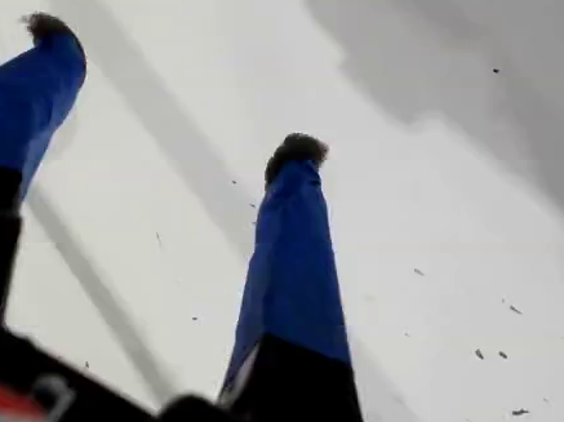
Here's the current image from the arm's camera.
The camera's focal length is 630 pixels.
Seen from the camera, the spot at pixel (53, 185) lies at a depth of 37.8 centimeters.
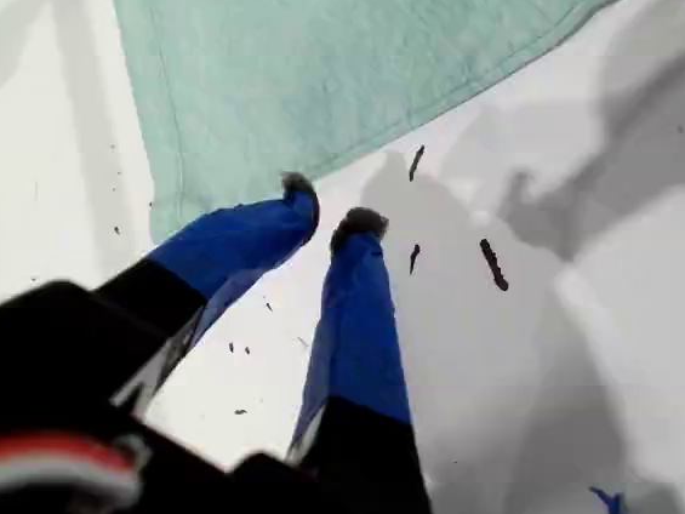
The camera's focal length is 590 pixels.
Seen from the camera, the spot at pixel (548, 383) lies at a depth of 16.3 centimeters.
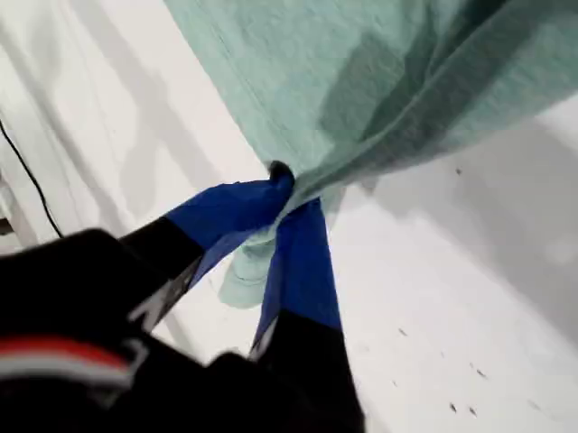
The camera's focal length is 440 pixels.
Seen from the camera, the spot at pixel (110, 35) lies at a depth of 30.1 centimeters.
